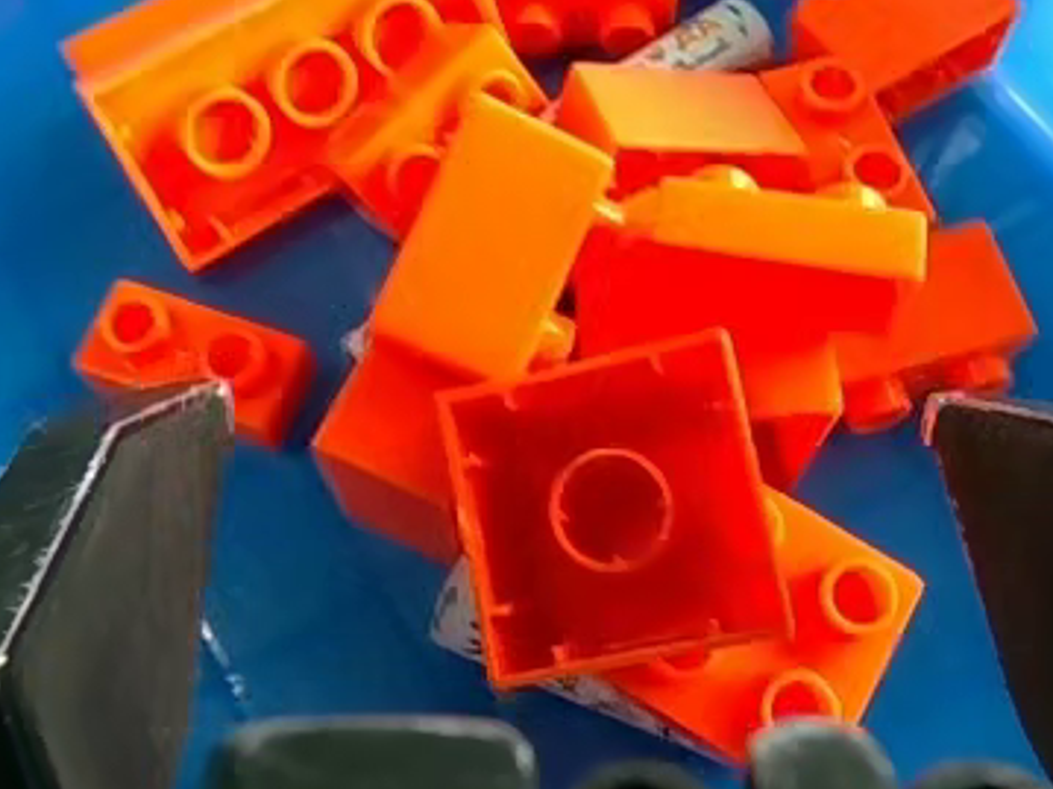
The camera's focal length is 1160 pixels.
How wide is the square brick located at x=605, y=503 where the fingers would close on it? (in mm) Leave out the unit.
33

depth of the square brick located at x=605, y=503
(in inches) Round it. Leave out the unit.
5

